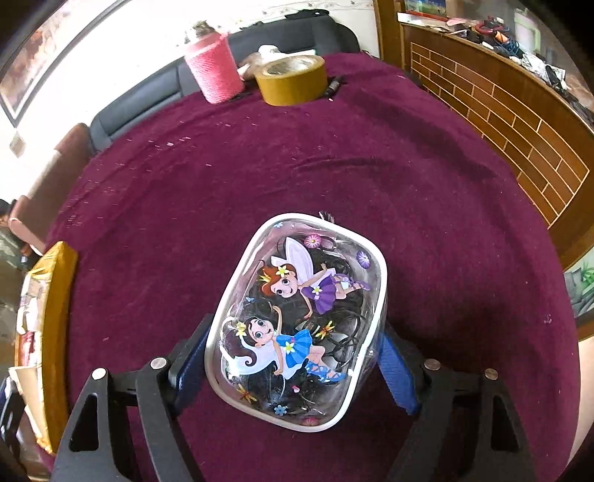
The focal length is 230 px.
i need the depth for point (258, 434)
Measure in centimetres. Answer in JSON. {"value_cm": 11}
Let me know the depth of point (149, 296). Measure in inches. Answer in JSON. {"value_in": 7}
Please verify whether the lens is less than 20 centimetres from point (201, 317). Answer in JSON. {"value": true}
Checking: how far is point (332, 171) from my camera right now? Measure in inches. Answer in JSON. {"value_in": 8}
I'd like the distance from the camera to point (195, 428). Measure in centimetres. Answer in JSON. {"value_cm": 11}
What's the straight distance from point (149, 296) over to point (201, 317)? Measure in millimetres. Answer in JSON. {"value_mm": 67}
